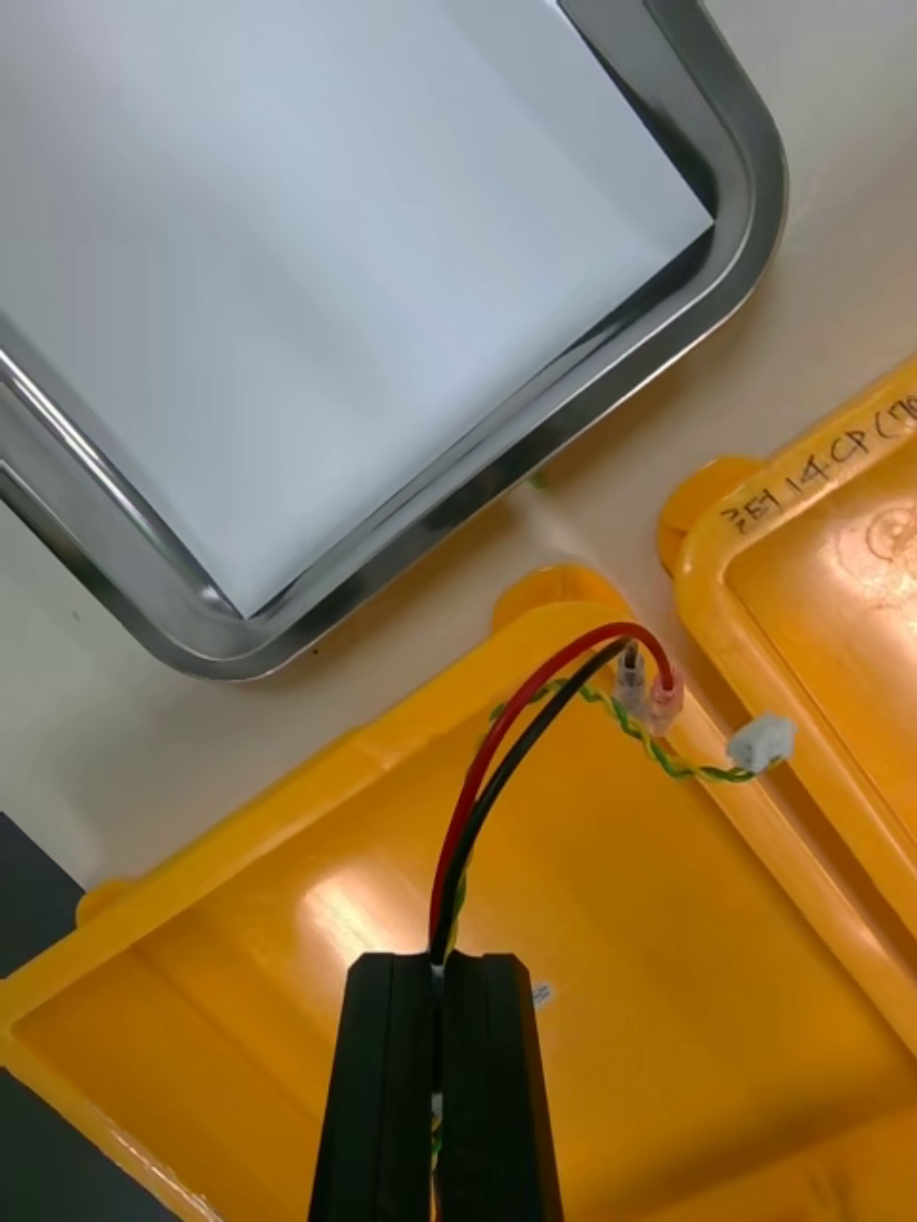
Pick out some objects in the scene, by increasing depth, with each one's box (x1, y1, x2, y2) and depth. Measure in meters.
metal tray: [0, 0, 787, 680], 0.204 m
white paper sheet: [0, 0, 711, 615], 0.252 m
yellow plastic tray: [659, 359, 917, 934], 0.272 m
yellow plastic tray: [0, 569, 917, 1222], 0.344 m

